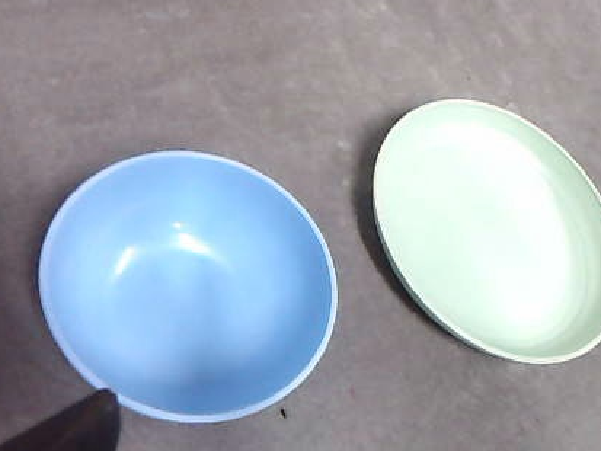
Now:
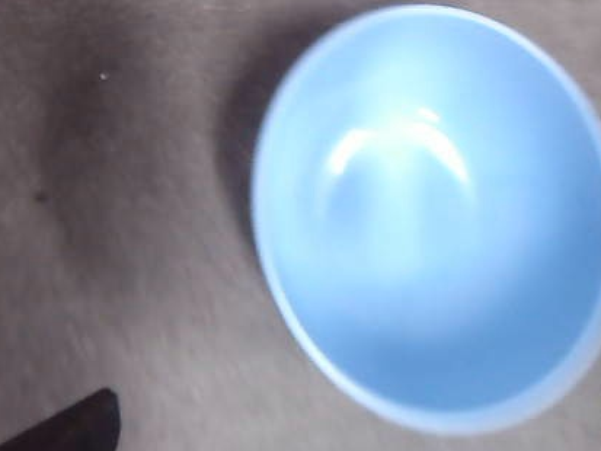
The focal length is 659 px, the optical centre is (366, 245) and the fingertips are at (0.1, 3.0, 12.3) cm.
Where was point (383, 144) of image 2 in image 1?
[153, 254]
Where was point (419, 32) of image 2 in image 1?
[163, 172]
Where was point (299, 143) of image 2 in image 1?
[82, 260]
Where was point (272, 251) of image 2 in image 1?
[68, 338]
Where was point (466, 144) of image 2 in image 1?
[220, 243]
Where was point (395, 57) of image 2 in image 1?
[148, 191]
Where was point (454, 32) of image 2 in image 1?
[191, 168]
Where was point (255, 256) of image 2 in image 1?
[57, 348]
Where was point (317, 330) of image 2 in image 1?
[123, 385]
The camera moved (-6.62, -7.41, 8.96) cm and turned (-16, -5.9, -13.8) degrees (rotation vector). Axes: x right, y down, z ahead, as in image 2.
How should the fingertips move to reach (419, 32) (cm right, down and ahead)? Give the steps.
Match in image 1: (163, 172)
Lens distortion: small
Corrected for the turn = (163, 172) rotated by (16, 5.9, 13.8) degrees = (269, -62)
Parallax in x = 269 - 419 = -150 px
Pixels from centre = 269 - 366 = -97 px
Depth = (focal length * move right - pixels from centre * move ahead) / parallax = (659 * (-6.62) - (-97) * 8.96) / (-150) = (-4362.58 - (-869.12)) / (-150) = -3493.46 / (-150) = 23.3 cm
Right of the camera = (x - centre x) * depth / focal length = (419 - 366) * 23.3 / 659 = 1.9 cm
Down from the camera = (y - centre y) * depth / focal length = (32 - 245) * 23.3 / 659 = -7.5 cm
From the fingertips = (right, down, depth) - fingertips = (1.9, -7.5, 23.3) - (0.1, 3.0, 12.3) = (1.8, -10.5, 11.0) cm
Between the fingers? no
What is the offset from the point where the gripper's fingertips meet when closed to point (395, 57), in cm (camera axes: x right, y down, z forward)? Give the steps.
Match in image 1: (148, 191)
Lens distortion: small
Corrected for the turn = (148, 191) rotated by (16, 5.9, 13.8) degrees = (250, -44)
Parallax in x = 250 - 395 = -145 px
Pixels from centre = 250 - 366 = -116 px
Depth = (focal length * move right - pixels from centre * move ahead) / parallax = (659 * (-6.62) - (-116) * 8.96) / (-145) = (-4362.58 - (-1039.36)) / (-145) = -3323.22 / (-145) = 22.9 cm
Right of the camera = (x - centre x) * depth / focal length = (395 - 366) * 22.9 / 659 = 1.0 cm
Down from the camera = (y - centre y) * depth / focal length = (57 - 245) * 22.9 / 659 = -6.5 cm
From the fingertips = (right, down, depth) - fingertips = (1.0, -6.5, 22.9) - (0.1, 3.0, 12.3) = (0.9, -9.5, 10.6) cm
Between the fingers? no
